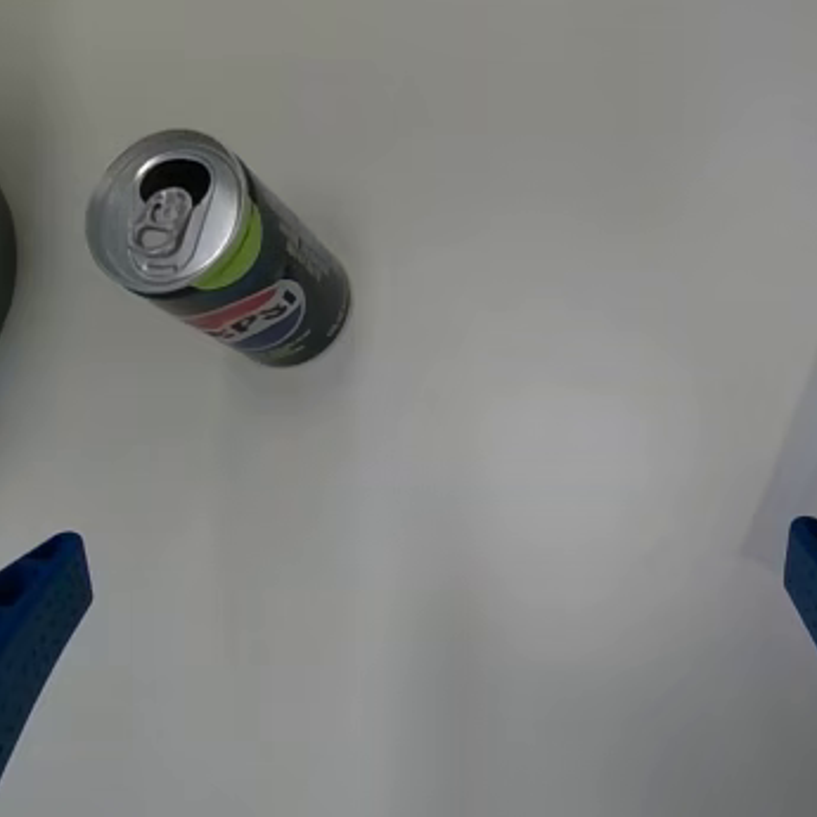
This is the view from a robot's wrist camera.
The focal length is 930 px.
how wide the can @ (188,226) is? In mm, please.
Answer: 48 millimeters
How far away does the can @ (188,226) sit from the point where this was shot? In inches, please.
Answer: 10.8 inches
